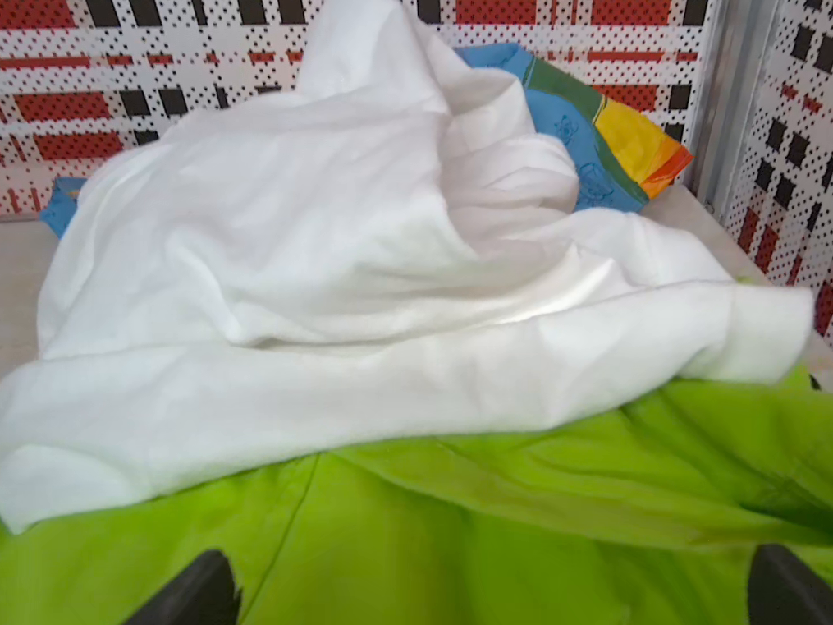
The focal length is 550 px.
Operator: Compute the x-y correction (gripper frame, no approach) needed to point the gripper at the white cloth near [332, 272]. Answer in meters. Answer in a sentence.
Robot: It's 0.043 m left and 0.020 m up in the gripper's frame.
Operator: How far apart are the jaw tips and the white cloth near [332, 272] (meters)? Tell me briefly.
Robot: It's 0.085 m.
